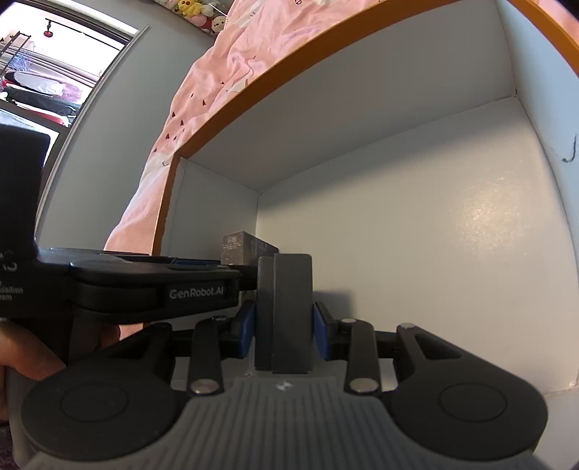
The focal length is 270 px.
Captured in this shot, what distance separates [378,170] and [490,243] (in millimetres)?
111

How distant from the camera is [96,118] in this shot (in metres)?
1.14

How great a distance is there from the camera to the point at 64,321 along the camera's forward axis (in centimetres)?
8.2

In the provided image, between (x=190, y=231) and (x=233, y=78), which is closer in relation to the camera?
(x=190, y=231)

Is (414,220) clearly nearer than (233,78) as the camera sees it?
Yes

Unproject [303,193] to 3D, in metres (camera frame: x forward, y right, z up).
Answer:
(0.269, 0.018, 0.051)

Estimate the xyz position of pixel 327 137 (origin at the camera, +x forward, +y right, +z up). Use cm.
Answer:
(22.0, 3.6, 9.2)

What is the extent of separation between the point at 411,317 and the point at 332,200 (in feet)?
0.41

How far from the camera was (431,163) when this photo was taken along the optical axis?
0.603ft

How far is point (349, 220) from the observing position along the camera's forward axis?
22.6cm

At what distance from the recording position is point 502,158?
0.14 m

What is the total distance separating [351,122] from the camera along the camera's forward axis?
20.0cm

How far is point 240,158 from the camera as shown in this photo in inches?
9.94

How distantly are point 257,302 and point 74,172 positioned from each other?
1.50m

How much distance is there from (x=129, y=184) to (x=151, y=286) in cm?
150.6

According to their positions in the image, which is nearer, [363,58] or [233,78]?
[363,58]

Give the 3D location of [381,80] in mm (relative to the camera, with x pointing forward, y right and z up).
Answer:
(153, 66, 112)

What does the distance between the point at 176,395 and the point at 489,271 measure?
0.594ft

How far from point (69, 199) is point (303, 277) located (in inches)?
58.03

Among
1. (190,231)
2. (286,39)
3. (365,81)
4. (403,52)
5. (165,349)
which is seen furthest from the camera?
(286,39)

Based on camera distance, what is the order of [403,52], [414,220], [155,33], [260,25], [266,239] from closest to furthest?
[403,52], [414,220], [266,239], [260,25], [155,33]

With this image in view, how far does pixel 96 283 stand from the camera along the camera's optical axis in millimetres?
80

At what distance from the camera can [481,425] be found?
36 mm
